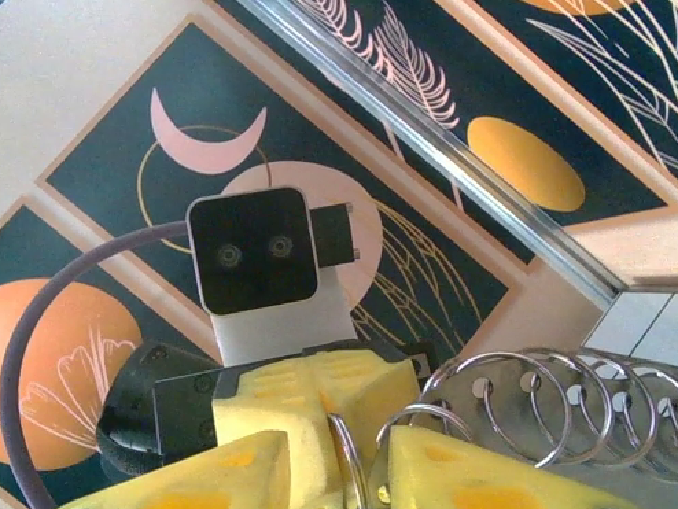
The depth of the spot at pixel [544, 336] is 0.81 m.
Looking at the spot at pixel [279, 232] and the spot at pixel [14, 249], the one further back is the spot at pixel [14, 249].
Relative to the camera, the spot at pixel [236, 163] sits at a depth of 0.77 m.
